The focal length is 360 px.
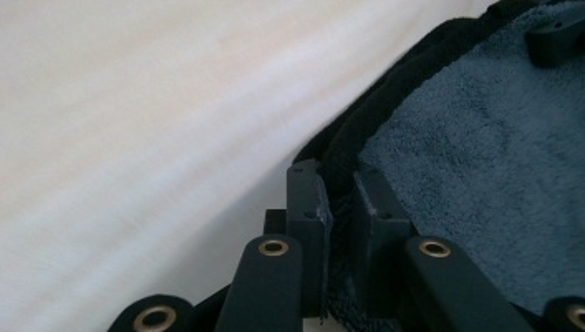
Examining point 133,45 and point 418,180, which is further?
point 133,45

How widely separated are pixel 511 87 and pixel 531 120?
18 mm

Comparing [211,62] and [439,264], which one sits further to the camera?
[211,62]

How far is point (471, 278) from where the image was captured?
6.2cm

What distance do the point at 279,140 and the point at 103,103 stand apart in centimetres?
7.4

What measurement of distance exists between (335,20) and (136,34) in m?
0.099

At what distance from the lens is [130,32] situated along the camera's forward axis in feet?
0.554

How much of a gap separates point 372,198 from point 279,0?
14.5 centimetres

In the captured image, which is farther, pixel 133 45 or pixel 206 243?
pixel 133 45

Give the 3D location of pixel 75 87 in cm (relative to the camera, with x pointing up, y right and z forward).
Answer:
(3.3, -9.1, 15.1)

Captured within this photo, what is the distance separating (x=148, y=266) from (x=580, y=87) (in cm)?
21.3

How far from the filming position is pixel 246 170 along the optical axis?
0.143 meters

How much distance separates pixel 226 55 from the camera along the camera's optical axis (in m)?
0.169

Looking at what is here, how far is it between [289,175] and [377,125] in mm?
45

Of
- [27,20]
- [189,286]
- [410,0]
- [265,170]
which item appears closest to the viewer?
[189,286]

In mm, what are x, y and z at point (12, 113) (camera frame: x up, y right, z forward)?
(20, -110, 142)

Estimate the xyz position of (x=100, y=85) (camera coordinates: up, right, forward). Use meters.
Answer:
(0.034, -0.081, 0.153)

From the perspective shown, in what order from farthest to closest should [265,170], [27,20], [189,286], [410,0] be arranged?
[410,0], [27,20], [265,170], [189,286]

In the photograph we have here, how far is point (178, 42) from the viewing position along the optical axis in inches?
6.67

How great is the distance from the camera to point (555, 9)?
0.532 ft

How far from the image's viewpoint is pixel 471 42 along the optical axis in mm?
164

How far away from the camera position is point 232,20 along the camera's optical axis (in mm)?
181

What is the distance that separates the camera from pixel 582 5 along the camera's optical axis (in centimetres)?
15.4
